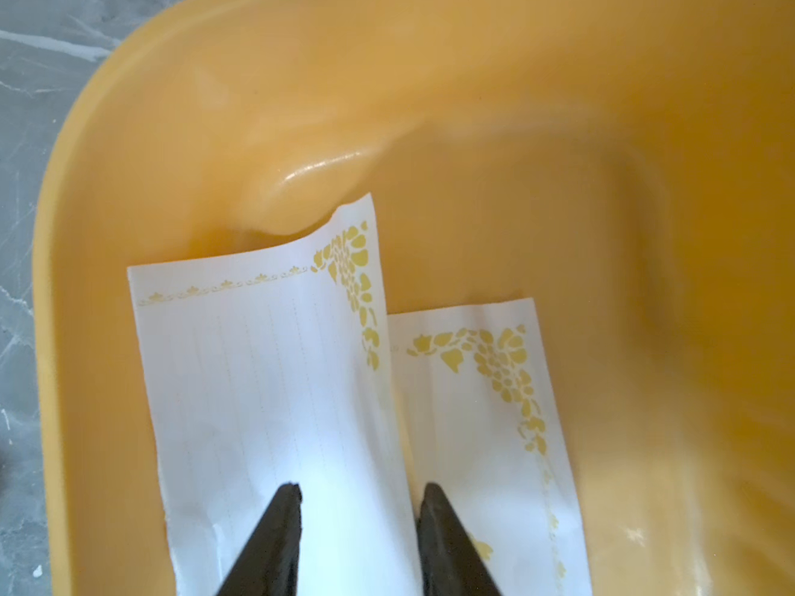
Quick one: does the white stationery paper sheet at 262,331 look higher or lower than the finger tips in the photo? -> Higher
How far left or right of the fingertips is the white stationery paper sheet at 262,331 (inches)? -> Left: 1.2 in
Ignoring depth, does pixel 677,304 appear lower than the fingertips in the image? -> No
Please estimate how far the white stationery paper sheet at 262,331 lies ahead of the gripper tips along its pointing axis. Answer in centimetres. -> 4.9 cm
